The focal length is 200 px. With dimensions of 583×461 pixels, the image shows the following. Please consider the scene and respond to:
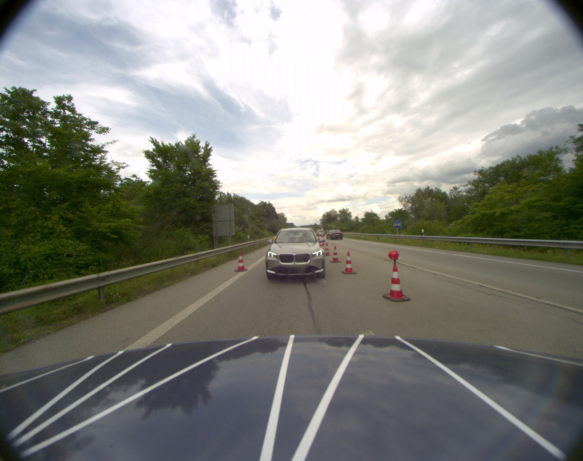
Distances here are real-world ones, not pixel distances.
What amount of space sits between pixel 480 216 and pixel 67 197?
22259mm

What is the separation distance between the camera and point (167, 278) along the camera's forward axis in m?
6.90

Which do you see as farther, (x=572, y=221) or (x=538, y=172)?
(x=538, y=172)

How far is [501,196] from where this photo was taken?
14.4 meters

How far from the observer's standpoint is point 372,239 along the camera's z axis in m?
26.4

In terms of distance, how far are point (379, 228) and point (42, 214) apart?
34.8 m

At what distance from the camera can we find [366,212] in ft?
217

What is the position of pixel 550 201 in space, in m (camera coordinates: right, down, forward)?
(17.69, -2.16, 14.05)

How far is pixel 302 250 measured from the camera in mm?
6146

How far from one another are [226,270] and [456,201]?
223ft

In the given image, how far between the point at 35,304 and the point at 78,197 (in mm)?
5947

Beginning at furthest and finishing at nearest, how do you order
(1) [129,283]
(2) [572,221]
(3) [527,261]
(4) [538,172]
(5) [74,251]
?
(4) [538,172], (2) [572,221], (3) [527,261], (5) [74,251], (1) [129,283]

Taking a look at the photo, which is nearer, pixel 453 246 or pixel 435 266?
pixel 435 266

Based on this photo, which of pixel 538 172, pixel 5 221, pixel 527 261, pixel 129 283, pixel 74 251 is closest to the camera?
pixel 129 283

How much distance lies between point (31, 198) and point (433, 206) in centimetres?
5173

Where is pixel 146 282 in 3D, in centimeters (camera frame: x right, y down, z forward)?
(-440, 149, 615)

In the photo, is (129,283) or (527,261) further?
(527,261)

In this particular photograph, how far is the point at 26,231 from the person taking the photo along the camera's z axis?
5.59 m

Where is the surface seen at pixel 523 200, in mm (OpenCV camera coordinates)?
(15714, -2214, 13948)

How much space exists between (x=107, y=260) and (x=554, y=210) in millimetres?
23856

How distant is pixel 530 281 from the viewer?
19.1ft

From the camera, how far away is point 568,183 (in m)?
12.8

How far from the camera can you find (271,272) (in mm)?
5775
